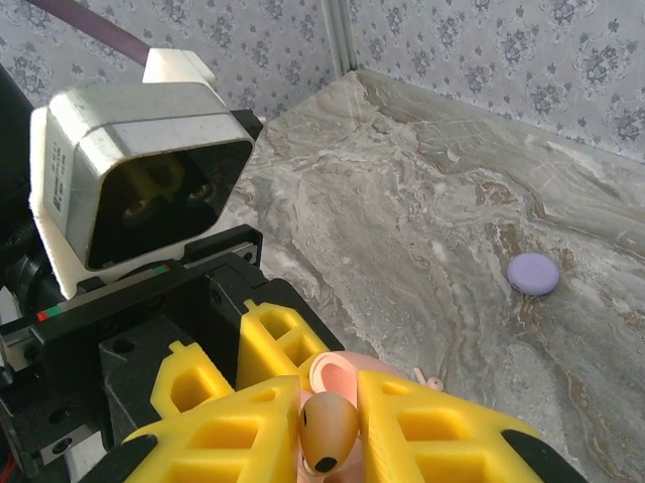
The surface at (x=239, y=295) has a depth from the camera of 14 cm.
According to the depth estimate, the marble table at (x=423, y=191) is 55 cm from the camera.
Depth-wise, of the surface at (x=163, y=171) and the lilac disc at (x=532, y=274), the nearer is the surface at (x=163, y=171).
